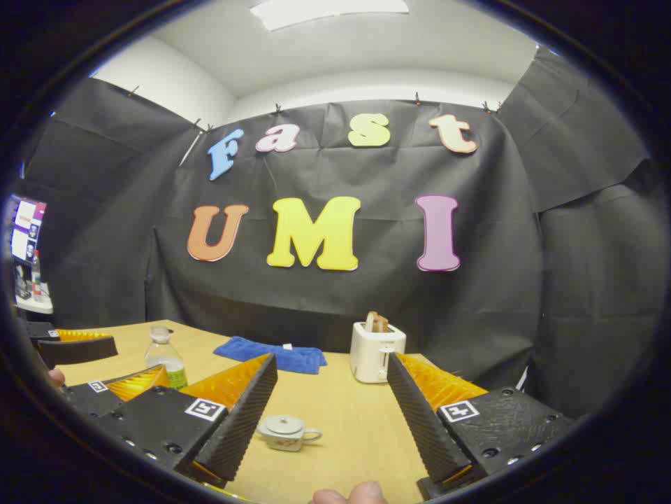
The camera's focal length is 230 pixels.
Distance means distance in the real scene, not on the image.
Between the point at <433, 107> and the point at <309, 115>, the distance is 0.722 metres.
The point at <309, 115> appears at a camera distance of 1.059 metres.
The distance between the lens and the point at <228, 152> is 1.074 metres.
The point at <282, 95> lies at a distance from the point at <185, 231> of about 2.034 metres.
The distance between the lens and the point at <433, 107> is 0.932 metres.
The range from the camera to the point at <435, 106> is 0.929 metres.
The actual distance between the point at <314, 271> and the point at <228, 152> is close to 0.967 metres.
